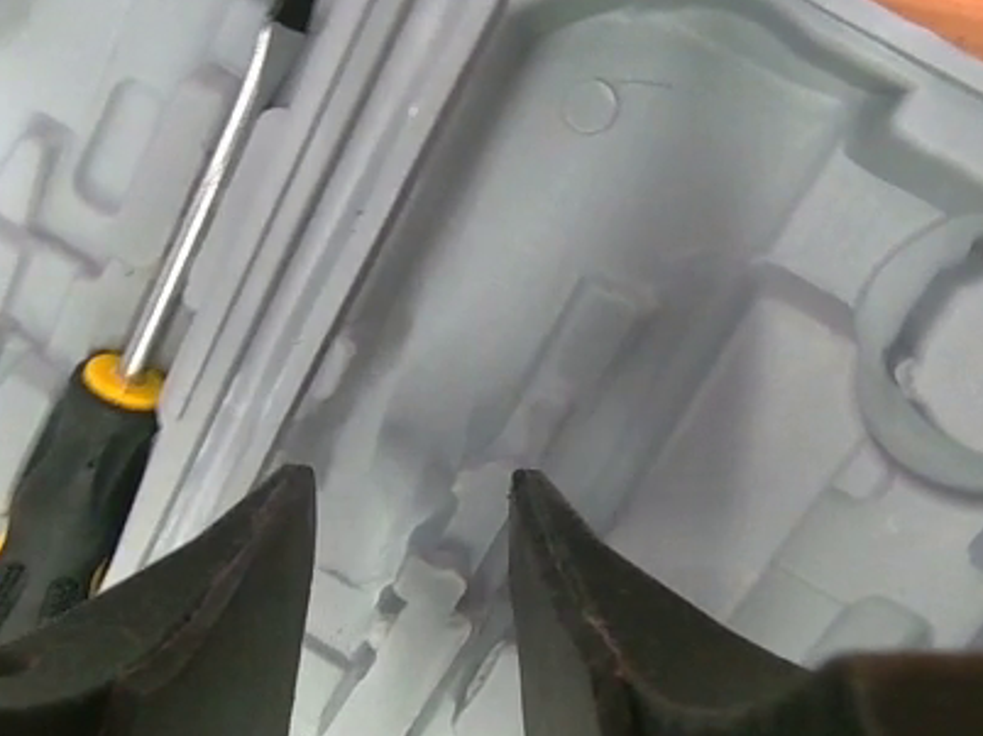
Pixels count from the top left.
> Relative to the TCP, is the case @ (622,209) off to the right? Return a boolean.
true
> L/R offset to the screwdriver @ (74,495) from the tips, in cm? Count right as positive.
-5.9
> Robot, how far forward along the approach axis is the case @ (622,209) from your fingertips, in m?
0.034
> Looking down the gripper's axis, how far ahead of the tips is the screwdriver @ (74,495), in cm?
0.8
